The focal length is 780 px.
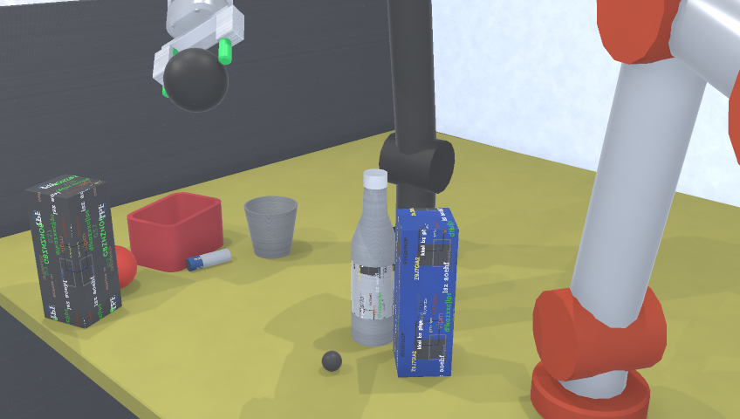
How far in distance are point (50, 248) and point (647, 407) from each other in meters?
0.772

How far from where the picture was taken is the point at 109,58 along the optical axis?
1407mm

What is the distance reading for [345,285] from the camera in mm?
1190

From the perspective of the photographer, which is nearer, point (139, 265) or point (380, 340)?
point (380, 340)

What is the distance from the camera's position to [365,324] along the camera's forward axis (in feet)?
3.326

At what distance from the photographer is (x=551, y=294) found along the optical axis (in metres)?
0.853

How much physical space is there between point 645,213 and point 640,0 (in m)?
0.207

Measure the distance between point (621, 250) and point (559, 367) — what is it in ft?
0.518

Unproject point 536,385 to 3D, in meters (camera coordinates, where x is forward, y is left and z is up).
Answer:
(0.887, -0.190, -0.201)

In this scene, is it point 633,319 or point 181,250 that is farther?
point 181,250

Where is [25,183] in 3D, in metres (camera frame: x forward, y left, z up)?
(1.354, 0.600, 0.045)

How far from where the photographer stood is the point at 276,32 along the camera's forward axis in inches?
65.64

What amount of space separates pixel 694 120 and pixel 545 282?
529 millimetres

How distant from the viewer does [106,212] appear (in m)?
1.060

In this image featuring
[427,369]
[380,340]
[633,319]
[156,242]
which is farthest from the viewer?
[156,242]

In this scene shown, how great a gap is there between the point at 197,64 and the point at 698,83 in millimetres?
470

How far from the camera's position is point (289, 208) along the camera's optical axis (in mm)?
1306

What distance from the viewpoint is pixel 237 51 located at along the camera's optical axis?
160.7 centimetres

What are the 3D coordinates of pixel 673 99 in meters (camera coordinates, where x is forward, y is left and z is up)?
(0.689, -0.269, 0.098)

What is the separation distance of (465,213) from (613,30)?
2.624 feet

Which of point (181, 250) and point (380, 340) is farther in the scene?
point (181, 250)

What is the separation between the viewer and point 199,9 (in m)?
0.820

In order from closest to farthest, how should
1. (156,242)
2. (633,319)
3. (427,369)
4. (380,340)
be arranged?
1. (633,319)
2. (427,369)
3. (380,340)
4. (156,242)
